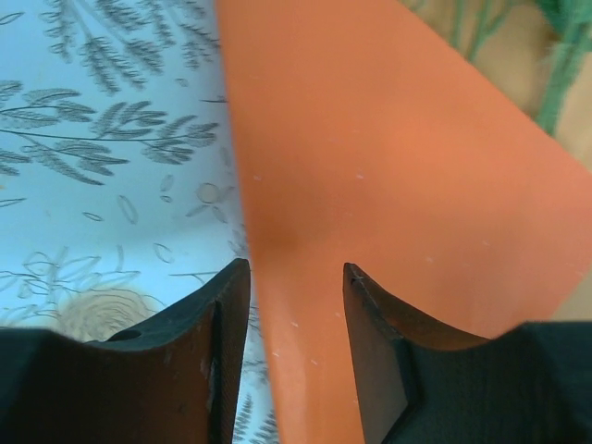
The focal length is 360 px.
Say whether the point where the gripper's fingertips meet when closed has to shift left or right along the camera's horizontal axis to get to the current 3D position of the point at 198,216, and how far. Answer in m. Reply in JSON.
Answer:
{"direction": "left", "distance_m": 0.044}

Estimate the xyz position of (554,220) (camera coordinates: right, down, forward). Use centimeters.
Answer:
(17.4, -0.1, 23.8)

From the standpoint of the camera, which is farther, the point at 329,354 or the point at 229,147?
the point at 329,354

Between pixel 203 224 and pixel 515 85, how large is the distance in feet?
0.690

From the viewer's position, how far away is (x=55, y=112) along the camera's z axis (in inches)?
5.38

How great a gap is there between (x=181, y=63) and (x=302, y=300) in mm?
122

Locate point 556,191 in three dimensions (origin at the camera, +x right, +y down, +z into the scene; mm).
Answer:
(171, -20, 232)

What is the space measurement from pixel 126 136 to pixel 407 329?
131 millimetres

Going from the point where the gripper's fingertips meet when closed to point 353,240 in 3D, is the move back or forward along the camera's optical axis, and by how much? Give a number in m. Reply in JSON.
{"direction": "forward", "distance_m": 0.035}

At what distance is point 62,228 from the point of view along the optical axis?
145mm

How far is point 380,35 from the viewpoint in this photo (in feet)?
0.546

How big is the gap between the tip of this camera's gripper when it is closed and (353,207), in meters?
0.051

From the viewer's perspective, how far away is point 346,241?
0.184 metres

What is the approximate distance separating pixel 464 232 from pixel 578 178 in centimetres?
10.0

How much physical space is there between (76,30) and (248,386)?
181 millimetres

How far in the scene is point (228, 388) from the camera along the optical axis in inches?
4.28

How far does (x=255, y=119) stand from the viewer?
15.8 centimetres

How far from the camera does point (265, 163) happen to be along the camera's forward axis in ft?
0.534

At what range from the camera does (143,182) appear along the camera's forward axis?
154 mm

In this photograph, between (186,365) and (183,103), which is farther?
(183,103)

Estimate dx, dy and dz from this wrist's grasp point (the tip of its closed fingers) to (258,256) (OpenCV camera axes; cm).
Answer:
(-1.8, -0.2, 2.5)

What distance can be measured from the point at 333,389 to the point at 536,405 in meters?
0.185

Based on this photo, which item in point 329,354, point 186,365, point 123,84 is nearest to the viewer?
point 186,365

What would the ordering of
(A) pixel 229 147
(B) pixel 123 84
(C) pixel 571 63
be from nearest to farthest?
(B) pixel 123 84 < (A) pixel 229 147 < (C) pixel 571 63

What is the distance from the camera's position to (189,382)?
71 millimetres

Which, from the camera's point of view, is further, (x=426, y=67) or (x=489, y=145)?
(x=489, y=145)

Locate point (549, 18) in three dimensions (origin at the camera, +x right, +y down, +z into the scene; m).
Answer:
(0.129, -0.102, 0.180)
